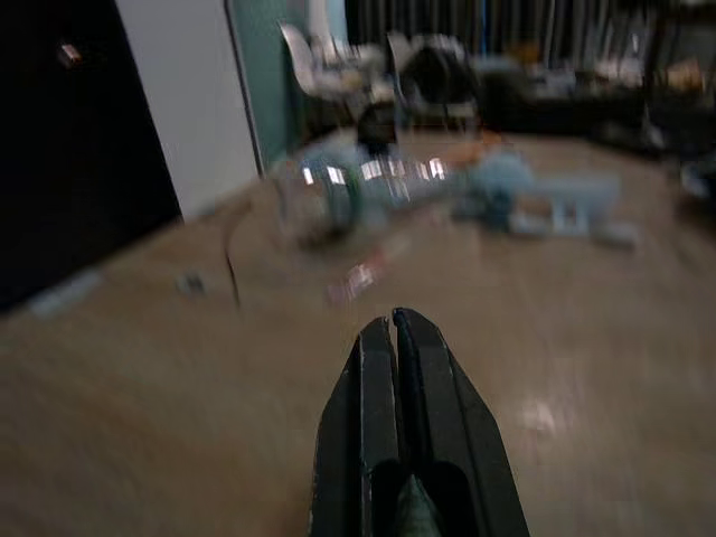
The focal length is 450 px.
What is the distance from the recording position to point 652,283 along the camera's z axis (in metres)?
0.336

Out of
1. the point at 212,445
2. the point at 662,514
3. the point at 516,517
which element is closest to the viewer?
the point at 516,517

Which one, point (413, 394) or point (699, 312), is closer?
point (413, 394)

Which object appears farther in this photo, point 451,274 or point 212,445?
point 451,274

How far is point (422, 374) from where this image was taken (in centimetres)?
7.9

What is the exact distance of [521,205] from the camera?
434mm

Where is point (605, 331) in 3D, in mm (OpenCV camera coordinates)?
(161, 45, 295)

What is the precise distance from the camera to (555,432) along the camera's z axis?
23.1cm

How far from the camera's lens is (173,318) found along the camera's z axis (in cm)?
35.5

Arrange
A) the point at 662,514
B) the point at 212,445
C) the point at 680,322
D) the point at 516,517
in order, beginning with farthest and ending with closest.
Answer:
the point at 680,322 > the point at 212,445 > the point at 662,514 > the point at 516,517

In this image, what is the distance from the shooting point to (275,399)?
269mm

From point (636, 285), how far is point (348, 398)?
13.07 inches

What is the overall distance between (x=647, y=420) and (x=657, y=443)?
0.57 inches

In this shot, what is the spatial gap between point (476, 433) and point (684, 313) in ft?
1.004

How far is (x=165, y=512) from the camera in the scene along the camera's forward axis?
8.38 inches

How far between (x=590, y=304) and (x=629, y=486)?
0.471ft

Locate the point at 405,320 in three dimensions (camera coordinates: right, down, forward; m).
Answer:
(0.010, 0.012, 0.098)

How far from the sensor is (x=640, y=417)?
0.234 m

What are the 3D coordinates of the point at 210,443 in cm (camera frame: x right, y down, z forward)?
(-8.0, 9.8, 24.6)

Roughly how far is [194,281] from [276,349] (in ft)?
0.443

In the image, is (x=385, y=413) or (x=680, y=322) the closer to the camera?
(x=385, y=413)

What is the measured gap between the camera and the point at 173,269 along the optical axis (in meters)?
0.425

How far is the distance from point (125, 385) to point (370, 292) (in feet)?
0.598
